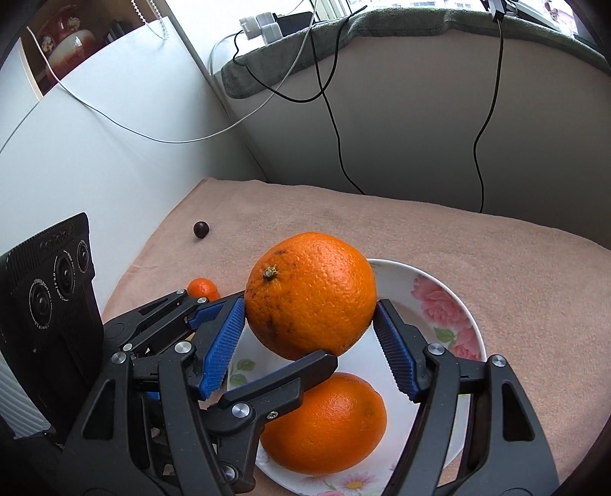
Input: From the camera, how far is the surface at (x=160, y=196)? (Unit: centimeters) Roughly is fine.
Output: 39
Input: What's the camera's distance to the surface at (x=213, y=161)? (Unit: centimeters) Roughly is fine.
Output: 48
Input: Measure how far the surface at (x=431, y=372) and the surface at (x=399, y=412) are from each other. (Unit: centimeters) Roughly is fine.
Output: 9
